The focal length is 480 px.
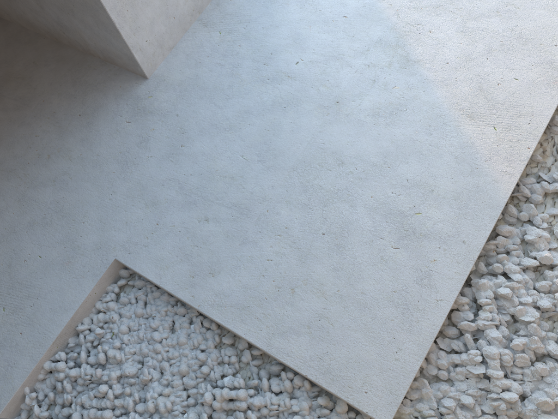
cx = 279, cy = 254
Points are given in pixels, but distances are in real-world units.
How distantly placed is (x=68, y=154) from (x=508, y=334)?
1.94 metres

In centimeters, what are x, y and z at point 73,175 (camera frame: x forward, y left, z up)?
(211, 90, 35)

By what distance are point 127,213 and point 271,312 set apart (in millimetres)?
759

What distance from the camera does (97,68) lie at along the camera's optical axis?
7.67ft

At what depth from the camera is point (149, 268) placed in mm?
1864

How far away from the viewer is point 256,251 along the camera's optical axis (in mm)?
1805

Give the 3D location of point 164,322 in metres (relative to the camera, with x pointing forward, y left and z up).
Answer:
(1.84, 0.44, -0.26)

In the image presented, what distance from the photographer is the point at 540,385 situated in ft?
5.06

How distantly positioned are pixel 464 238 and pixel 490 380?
1.57 ft

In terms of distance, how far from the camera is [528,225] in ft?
5.71

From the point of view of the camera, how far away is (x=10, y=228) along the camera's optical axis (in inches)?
81.3

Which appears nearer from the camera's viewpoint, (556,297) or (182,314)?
(556,297)

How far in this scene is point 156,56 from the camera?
2.23 meters

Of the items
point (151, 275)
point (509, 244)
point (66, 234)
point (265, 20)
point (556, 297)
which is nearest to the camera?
point (556, 297)

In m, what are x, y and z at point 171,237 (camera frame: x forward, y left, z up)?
(1.90, 0.42, 0.07)

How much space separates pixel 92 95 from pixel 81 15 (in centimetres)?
35

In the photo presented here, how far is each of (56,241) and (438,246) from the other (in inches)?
59.5

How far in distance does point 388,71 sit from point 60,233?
1.53 m

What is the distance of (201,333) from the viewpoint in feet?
5.97

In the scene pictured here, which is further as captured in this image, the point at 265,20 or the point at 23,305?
the point at 265,20

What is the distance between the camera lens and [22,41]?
2.52 m

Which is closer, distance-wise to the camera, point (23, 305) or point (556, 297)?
point (556, 297)

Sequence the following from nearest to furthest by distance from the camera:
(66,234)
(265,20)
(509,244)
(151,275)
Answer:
(509,244)
(151,275)
(66,234)
(265,20)
